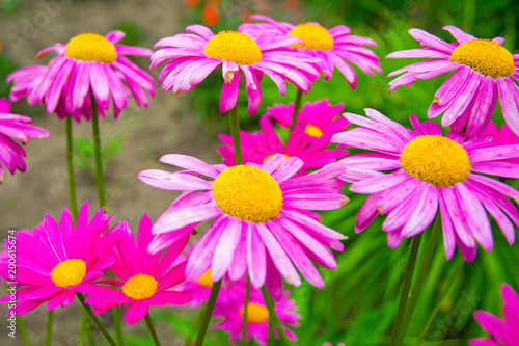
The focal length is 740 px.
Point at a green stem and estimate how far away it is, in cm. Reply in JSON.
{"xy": [420, 275], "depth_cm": 23.9}
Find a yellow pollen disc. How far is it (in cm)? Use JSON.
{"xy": [248, 193], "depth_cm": 22.7}
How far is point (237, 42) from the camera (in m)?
0.27
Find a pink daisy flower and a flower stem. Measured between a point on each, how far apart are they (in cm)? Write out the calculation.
Pink daisy flower: at (251, 218), depth ≈ 22.6 cm
Flower stem: at (208, 312), depth ≈ 22.3 cm
Gap across the image ≈ 3.1 cm
Depth gap = 22.6 - 22.3 = 0.3 cm
Straight-line distance = sqrt(gap across the image^2 + depth gap^2) = sqrt(3.1^2 + 0.3^2) = 3.1 cm
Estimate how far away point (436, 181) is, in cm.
23.2
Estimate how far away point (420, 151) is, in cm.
23.7
